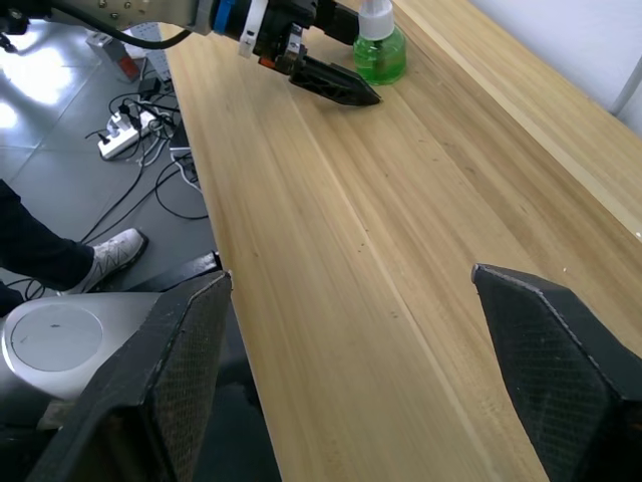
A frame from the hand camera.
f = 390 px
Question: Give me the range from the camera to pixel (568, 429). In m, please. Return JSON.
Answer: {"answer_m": 0.066}

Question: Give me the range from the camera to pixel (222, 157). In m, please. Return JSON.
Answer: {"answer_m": 0.320}

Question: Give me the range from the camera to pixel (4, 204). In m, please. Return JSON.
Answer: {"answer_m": 0.775}

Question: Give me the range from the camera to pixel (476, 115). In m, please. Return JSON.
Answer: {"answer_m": 0.296}

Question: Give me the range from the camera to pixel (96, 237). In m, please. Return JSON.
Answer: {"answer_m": 1.099}

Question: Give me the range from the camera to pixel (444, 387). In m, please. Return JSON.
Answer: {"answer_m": 0.201}

